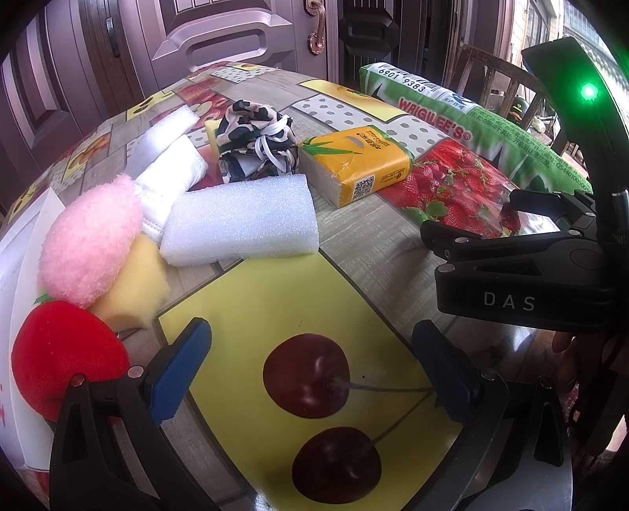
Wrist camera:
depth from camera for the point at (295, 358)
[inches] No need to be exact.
4 inches
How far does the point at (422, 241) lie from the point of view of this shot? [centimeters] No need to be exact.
14 centimeters
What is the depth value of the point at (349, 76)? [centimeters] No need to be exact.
146 centimeters
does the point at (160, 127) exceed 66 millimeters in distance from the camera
Yes
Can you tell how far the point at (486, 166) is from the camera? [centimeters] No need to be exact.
18 centimeters
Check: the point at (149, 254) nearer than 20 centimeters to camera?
Yes
